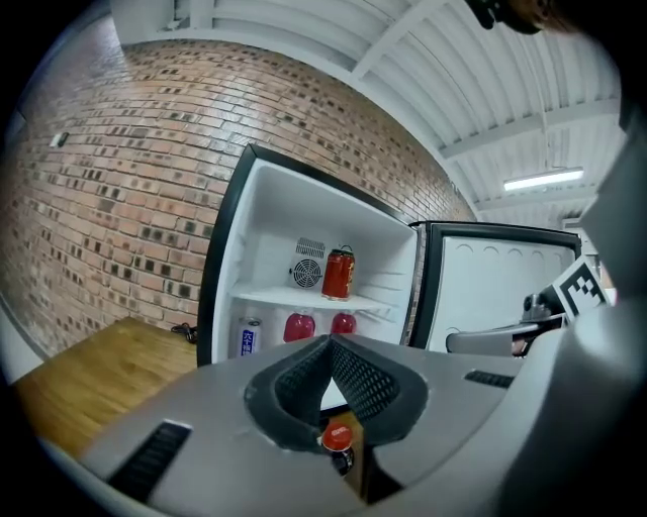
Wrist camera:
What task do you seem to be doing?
It looks like drinks are being put into or taken out of a small fridge.

Which is more close to camera, the point at (354,315) or the point at (420,341)?
The point at (420,341).

Check whether the distance from the camera to the point at (302,179) is below 52 centimetres.
Yes.

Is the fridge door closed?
No, it's open.

Give the depth of the point at (300,228) relative to the camera. Roughly is fine. Say it as you would aloud.
Forty-three centimetres.

Compare the depth of the fan at (307,270) and the point at (433,203). Which is farther?
The point at (433,203).

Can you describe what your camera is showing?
A gripper is in front of an open mini fridge holding a few drinks, with a brick wall behind it and a white ceiling above.

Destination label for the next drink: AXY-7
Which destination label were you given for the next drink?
AXY-7

